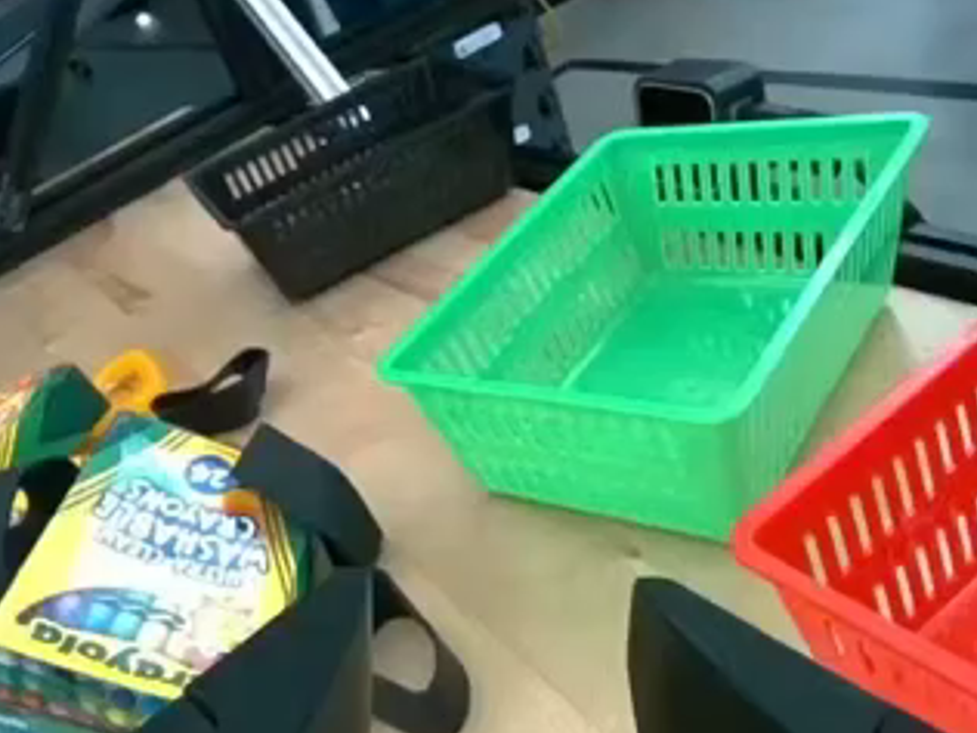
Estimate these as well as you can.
Q1. With the green basket at pixel x=619, y=369 as the fixed target, is the yellow-and-green crayon box at pixel x=174, y=558 moved down or up in the image?
A1. Up.

Q2. Is the green basket at pixel x=619, y=369 narrower than 4 inches or not?
A2. No.

Q3. To get to the yellow-and-green crayon box at pixel x=174, y=558 in this view, which way must the green basket at pixel x=619, y=369 slide, left or right?
A3. Left.

